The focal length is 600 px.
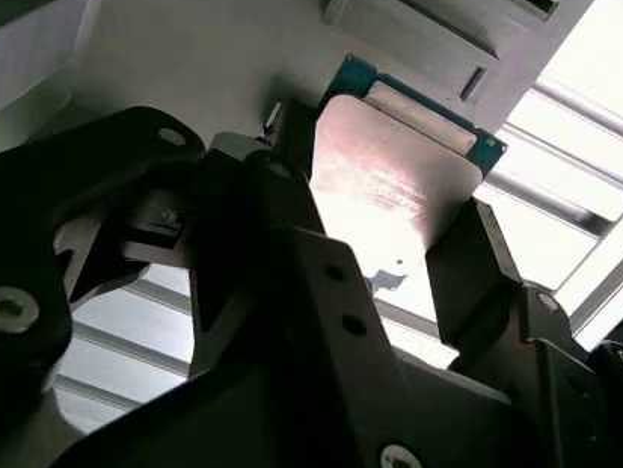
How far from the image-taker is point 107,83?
0.705 ft

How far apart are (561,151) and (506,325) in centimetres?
13.0

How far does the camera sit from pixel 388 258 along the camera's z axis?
6.14 inches

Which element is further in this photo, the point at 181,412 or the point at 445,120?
the point at 445,120

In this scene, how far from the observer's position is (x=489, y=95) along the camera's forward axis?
20.4 cm

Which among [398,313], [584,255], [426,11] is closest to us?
[426,11]

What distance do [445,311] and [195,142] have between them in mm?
69

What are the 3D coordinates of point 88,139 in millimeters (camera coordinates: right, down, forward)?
(-36, -15, 97)

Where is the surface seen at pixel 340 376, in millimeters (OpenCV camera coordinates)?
(3, 16, 69)

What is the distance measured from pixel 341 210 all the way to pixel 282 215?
0.050 m

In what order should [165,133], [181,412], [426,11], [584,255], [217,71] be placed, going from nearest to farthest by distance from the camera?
[181,412], [165,133], [426,11], [217,71], [584,255]

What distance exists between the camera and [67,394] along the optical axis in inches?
12.50

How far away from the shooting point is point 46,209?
3.18 inches

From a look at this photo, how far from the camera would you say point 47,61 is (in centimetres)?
18.7

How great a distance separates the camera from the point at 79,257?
0.305ft

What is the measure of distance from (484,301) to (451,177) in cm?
3.2

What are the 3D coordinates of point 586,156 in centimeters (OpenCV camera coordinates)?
(10.5, -3.0, 22.3)

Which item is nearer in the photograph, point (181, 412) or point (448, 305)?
point (181, 412)

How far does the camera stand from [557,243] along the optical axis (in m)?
0.245

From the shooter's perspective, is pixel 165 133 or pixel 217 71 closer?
pixel 165 133

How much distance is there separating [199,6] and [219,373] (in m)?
0.155

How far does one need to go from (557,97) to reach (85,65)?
0.553ft

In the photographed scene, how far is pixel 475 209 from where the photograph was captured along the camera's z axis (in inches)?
5.61
